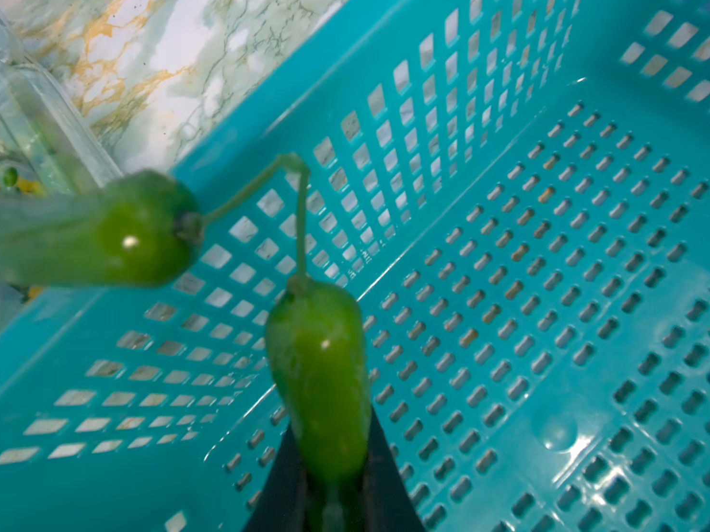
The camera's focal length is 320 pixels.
### Starting from the current fingertip position, how should the arm move in the gripper frame to reach the teal basket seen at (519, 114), in inches? Format: JSON Count right and down and forward as positive.
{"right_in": 4, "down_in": -3, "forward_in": 5}

